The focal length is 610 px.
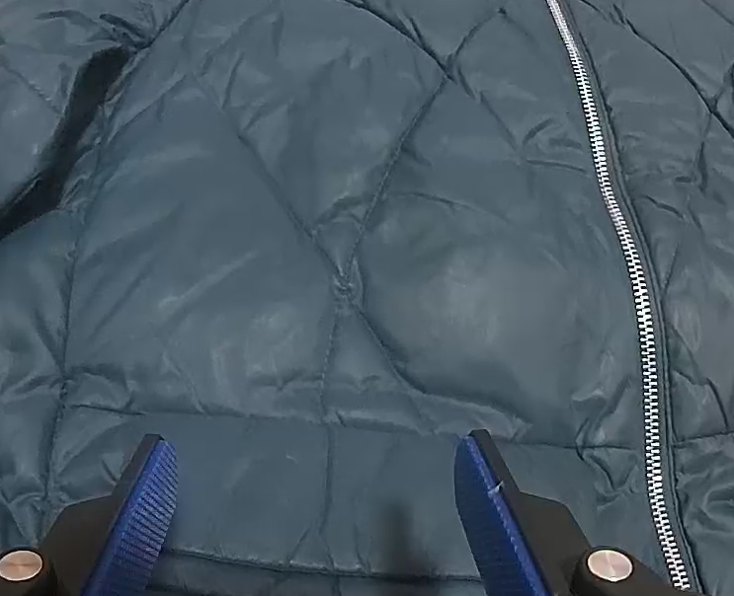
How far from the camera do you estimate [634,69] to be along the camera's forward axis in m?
0.263

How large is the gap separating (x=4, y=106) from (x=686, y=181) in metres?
0.279

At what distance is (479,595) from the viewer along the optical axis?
0.494 ft

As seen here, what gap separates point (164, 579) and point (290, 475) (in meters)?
0.046

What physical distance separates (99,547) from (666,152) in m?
0.258

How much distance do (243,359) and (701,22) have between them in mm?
311

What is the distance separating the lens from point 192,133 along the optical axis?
0.222 m

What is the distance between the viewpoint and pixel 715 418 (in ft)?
0.644

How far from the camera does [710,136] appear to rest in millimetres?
250

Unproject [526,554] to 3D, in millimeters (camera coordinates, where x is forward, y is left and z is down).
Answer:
(80, -23, 36)

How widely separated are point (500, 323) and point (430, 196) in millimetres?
52

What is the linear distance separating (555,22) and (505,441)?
0.679ft

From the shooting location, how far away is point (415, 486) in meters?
0.168

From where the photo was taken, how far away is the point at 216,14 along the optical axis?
251mm

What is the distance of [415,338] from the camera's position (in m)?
0.196

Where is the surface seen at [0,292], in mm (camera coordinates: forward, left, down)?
(184, 125, -2)

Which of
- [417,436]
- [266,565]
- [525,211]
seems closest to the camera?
[266,565]

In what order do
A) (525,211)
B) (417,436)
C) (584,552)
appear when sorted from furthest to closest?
(525,211), (417,436), (584,552)

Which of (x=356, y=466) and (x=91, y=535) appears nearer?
(x=91, y=535)

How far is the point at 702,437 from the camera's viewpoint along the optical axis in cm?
19.5

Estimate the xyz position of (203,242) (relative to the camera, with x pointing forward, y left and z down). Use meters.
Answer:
(0.202, 0.055, -0.019)

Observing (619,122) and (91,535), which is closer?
(91,535)

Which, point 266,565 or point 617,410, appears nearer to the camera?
point 266,565
